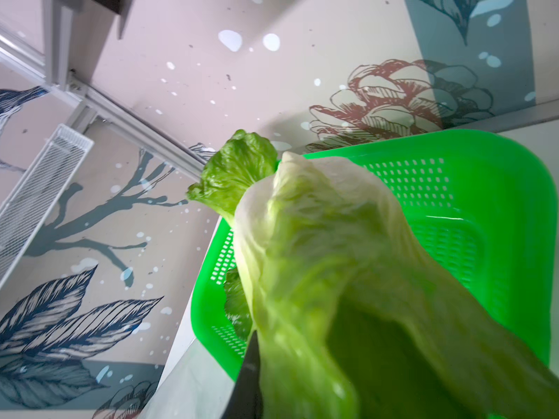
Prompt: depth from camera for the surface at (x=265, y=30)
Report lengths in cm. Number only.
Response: 31.0

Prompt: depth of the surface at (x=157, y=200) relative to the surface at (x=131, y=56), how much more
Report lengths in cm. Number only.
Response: 19.4

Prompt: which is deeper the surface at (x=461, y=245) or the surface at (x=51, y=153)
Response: surface at (x=51, y=153)

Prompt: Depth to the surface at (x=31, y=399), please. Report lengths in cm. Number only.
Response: 41.9

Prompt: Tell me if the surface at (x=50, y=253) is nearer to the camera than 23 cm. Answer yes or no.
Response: no

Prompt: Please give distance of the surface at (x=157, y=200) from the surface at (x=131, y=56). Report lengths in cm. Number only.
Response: 30.6

